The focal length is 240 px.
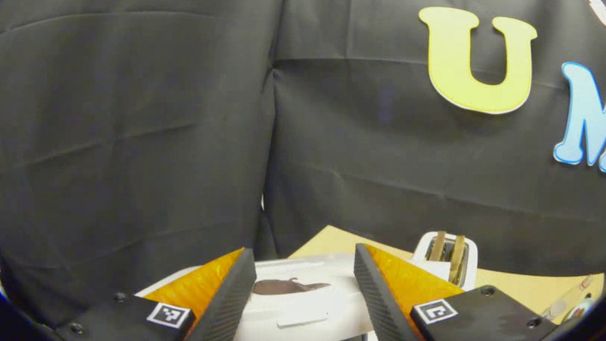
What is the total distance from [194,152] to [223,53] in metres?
0.379

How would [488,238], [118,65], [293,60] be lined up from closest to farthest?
[118,65] < [488,238] < [293,60]

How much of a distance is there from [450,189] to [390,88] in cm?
37.9

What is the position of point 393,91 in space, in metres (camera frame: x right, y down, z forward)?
(0.260, -0.251, 0.613)

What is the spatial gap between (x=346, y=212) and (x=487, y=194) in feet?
1.576

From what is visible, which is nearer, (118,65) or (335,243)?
(118,65)

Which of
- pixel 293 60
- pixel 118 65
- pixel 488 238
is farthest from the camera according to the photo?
pixel 293 60

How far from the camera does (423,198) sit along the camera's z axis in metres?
0.656

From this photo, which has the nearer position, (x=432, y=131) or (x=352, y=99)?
(x=432, y=131)

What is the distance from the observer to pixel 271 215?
3.404 ft

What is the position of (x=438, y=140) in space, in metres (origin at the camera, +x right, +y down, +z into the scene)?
(0.380, -0.086, 0.586)

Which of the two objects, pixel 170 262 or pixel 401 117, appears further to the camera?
pixel 170 262

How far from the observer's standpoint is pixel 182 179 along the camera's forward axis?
0.717 meters

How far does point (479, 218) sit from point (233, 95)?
2.989 feet

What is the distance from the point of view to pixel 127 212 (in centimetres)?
61.2

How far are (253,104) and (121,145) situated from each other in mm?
478

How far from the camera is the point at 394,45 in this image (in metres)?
0.561

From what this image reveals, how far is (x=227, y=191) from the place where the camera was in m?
0.846

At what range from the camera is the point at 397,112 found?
24.66 inches

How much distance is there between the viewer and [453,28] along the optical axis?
44.8 centimetres

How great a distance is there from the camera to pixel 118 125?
518mm

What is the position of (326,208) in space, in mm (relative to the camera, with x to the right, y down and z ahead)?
(86, 158, 862)

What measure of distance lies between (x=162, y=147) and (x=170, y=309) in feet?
2.295
